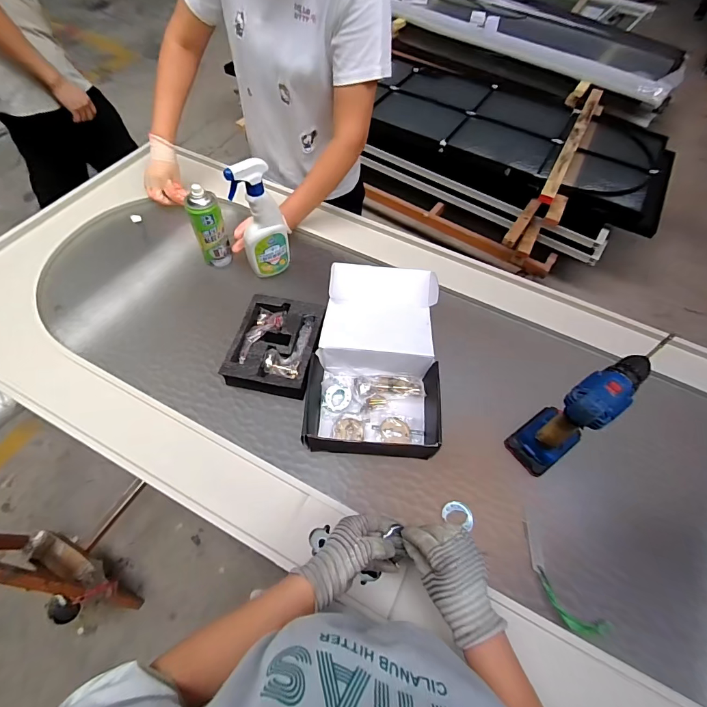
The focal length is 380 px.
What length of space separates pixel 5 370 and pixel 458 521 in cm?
85.2

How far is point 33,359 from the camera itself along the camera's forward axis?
2.372 feet

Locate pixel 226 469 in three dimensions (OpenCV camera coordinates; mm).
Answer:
(-216, 197, 650)

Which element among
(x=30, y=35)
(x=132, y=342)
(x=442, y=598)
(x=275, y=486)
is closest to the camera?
(x=442, y=598)

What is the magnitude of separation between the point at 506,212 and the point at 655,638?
1692 mm

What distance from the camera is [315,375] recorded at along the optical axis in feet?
2.223

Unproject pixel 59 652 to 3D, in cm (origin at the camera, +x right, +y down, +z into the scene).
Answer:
(-90.7, 92.2, 117.7)

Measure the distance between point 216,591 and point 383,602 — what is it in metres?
1.024

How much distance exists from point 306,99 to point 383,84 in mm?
1584

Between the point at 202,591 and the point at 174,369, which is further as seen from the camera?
the point at 202,591

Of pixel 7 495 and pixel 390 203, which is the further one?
pixel 390 203

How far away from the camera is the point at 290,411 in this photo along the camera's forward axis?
708 mm

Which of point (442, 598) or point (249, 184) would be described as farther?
point (249, 184)

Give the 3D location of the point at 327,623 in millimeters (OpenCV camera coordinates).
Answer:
(-23, 240, 339)

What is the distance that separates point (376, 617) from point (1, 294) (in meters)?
0.957

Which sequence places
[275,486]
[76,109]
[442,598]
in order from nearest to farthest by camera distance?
1. [442,598]
2. [275,486]
3. [76,109]

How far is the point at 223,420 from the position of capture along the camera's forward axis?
0.689m

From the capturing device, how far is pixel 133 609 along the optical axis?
4.163 ft

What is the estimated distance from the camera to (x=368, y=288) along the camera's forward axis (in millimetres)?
810

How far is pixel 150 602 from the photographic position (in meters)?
1.288

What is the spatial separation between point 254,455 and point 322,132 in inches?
30.02

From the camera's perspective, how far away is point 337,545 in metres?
0.461

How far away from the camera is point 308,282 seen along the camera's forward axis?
851 mm
